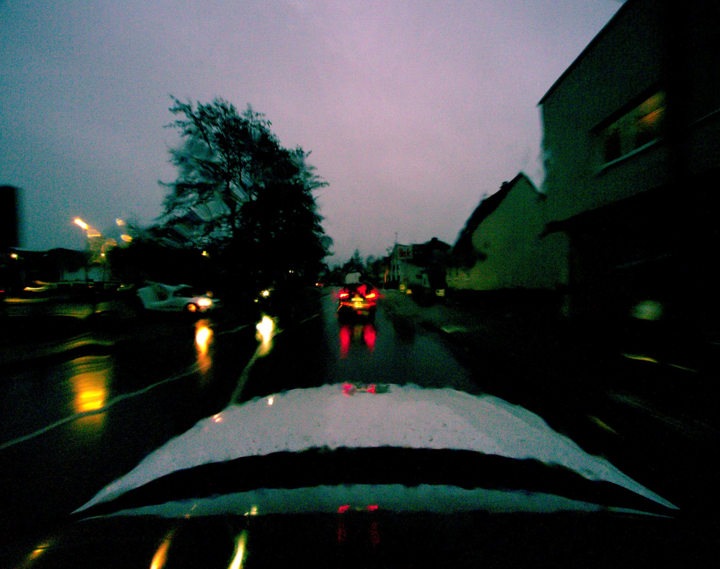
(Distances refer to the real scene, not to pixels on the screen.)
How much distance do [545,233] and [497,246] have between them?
897cm

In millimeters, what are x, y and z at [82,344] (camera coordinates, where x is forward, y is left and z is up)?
(7308, 7652, -1638)

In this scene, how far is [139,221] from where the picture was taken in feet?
74.0

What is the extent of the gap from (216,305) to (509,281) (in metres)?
18.6

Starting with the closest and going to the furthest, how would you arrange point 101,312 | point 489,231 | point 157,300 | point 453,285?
point 101,312 < point 157,300 < point 489,231 < point 453,285

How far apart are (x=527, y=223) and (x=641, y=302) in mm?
17257

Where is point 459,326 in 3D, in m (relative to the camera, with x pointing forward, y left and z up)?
(8.43, -2.94, -1.35)

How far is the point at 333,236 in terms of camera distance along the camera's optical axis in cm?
2803

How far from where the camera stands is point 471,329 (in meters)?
7.78

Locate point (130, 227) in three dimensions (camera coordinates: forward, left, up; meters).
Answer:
(22.23, 19.34, 4.55)

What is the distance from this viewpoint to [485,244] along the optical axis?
61.6 ft

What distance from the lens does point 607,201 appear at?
7436 mm

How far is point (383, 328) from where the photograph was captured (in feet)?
29.7

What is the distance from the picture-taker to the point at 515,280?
1920 centimetres

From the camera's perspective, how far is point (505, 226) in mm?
19045

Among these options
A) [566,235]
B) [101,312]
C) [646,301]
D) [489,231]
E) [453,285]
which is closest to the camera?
[646,301]

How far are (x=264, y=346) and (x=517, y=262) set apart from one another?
1852 centimetres

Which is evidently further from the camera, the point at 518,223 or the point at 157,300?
the point at 518,223

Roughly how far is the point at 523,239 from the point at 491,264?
120 inches

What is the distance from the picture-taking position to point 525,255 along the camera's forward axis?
19383 mm

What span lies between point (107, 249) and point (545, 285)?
32462mm

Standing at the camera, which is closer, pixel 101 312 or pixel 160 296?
pixel 101 312

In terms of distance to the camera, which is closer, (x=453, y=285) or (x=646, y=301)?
(x=646, y=301)
